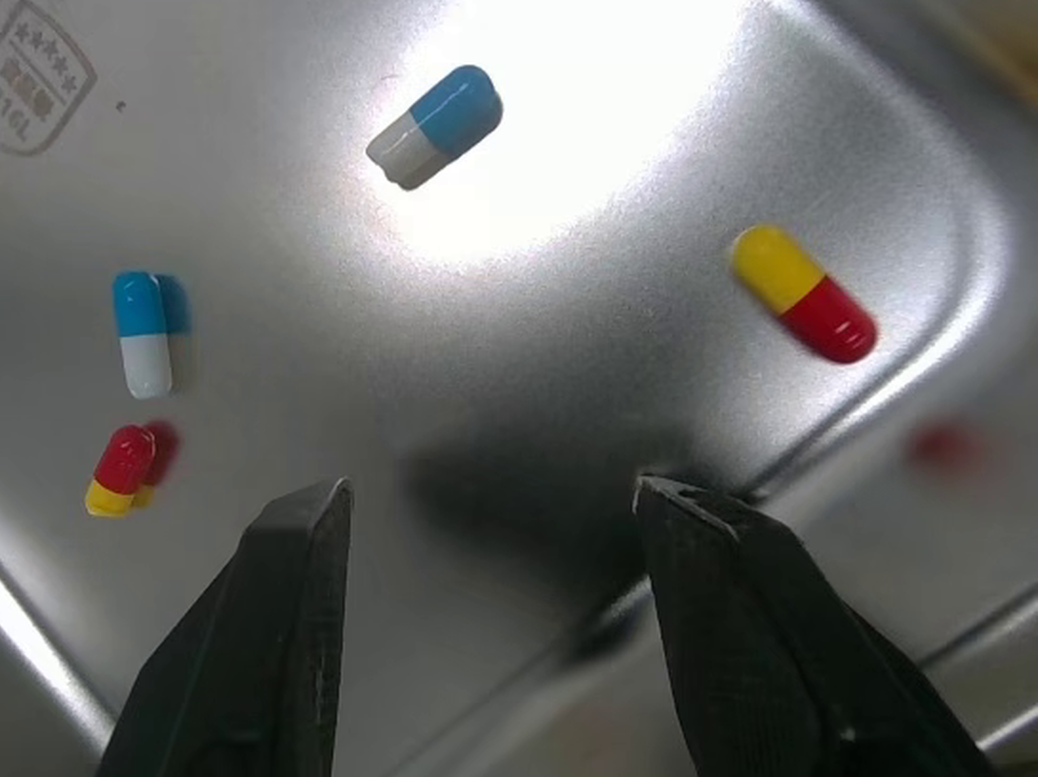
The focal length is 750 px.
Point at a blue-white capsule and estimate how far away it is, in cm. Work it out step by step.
Position in the image: (435, 126)
Endpoints: (385, 174), (493, 84)
Size in the image = sqrt((493 - 385)^2 + (174 - 84)^2) = 141 px
Actual size: about 1.9 cm
Distance from the camera = focal length * actual size / size in the image = 750 * 1.9 / 141 = 10.1 cm
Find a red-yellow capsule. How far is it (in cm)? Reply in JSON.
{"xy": [802, 294], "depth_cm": 9.1}
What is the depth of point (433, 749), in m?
0.122
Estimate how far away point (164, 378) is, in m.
0.123
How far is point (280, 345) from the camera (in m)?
0.121
